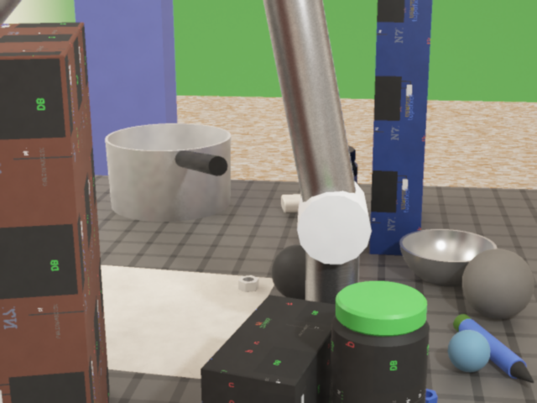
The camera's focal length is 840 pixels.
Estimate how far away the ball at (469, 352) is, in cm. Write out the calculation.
Real span: about 3.4 cm
Opposite edges: (469, 330), (469, 371)
Span in the image = 371 - 330 = 41 px
Distance from the camera = focal length * real span / span in the image = 840 * 3.4 / 41 = 69.7 cm
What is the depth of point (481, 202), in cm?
116.5
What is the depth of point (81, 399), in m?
0.477
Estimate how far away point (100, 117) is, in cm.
240.5
